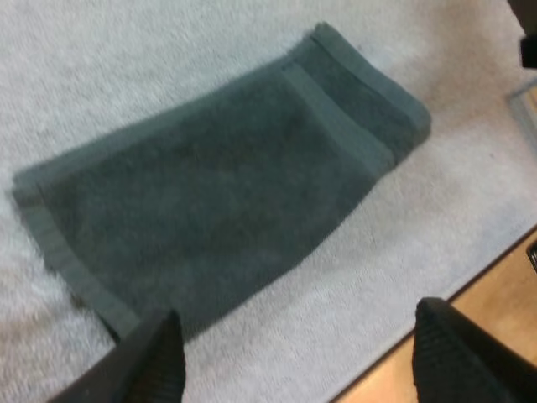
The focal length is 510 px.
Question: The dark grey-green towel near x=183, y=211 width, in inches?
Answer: About 5.4 in across.

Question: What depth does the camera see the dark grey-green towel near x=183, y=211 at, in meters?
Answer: Depth: 0.340 m.

